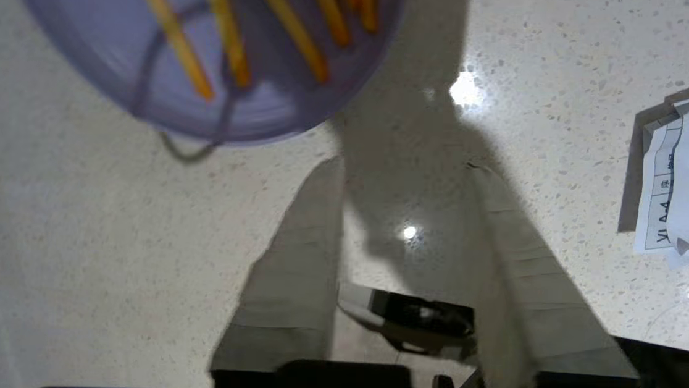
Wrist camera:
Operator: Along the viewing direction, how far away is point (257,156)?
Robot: 267 millimetres.
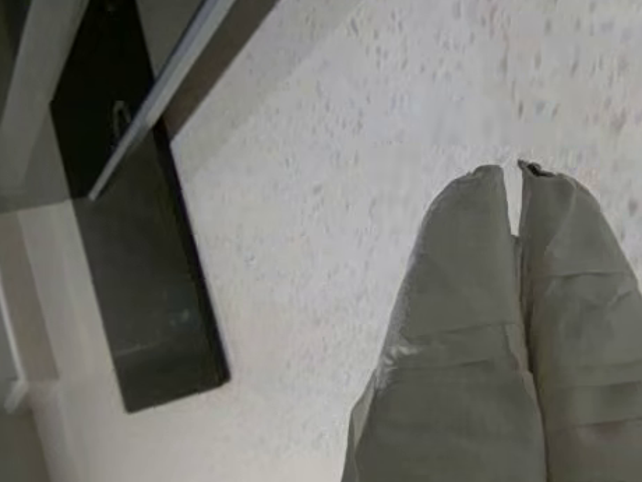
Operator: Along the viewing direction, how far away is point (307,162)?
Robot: 325 millimetres.
